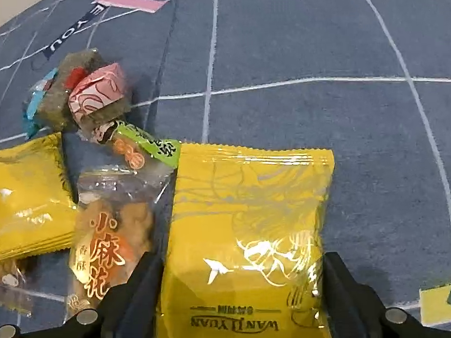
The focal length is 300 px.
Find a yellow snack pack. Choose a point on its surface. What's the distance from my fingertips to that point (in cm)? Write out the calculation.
Where the fingertips would meet: pixel (242, 262), depth ≈ 12.9 cm
Yellow snack pack: pixel (242, 270), depth ≈ 10.6 cm
Ahead = object depth - fingertip depth = 10.6 - 12.9 = -2.3 cm
Right of the fingertips ≈ 0.0 cm
Down from the fingertips ≈ -0.4 cm
Straight-line distance = sqrt(ahead^2 + right^2 + down^2) = sqrt((-2.3)^2 + 0.0^2 + (-0.4)^2) = 2.3 cm
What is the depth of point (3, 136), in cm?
21.4
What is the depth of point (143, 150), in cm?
14.8
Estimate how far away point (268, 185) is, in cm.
12.6
